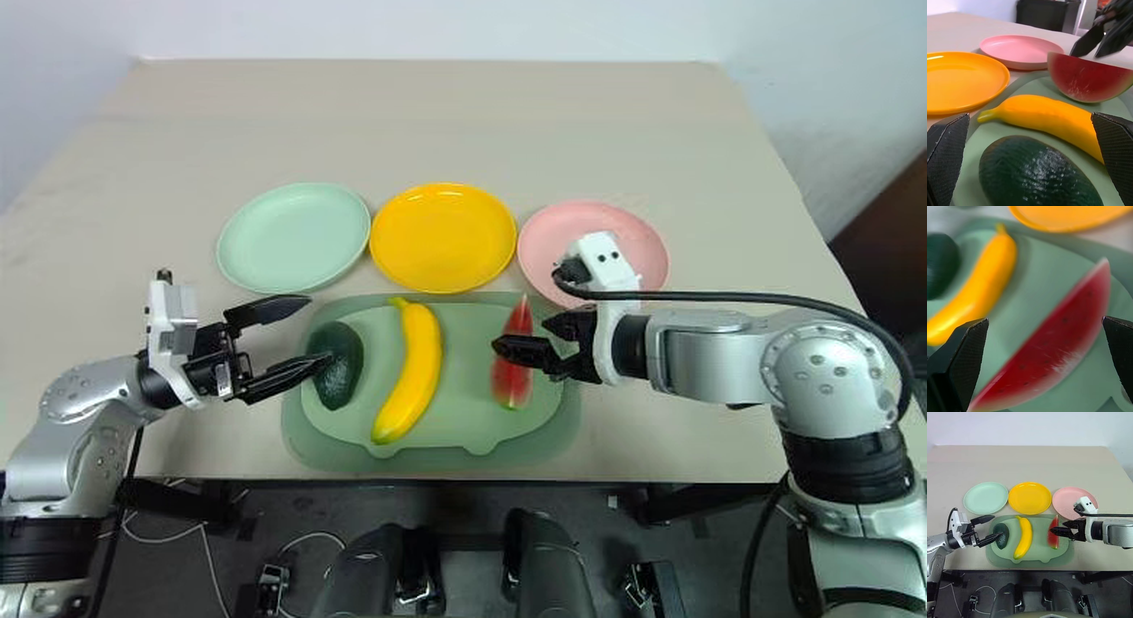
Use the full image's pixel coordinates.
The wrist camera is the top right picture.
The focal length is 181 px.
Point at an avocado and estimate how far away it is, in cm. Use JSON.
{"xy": [1039, 177], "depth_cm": 10.3}
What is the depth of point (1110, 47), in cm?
21.6
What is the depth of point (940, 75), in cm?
30.5
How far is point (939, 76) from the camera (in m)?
0.30
